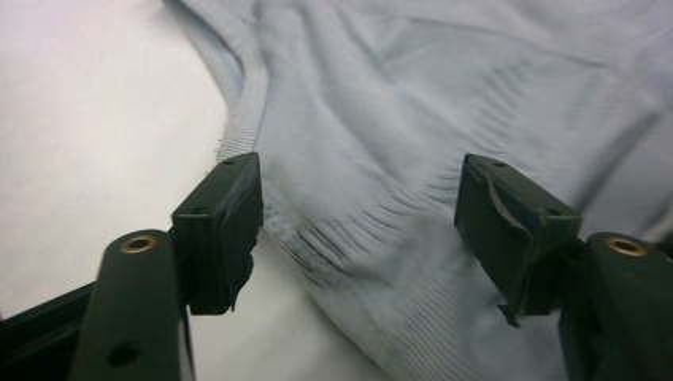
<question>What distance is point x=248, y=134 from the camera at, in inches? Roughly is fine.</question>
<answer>6 inches</answer>
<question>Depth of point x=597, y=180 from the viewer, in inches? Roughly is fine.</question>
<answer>6 inches</answer>
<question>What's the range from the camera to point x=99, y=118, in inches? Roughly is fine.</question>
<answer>7 inches</answer>
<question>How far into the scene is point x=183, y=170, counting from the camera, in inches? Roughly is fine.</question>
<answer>6 inches</answer>
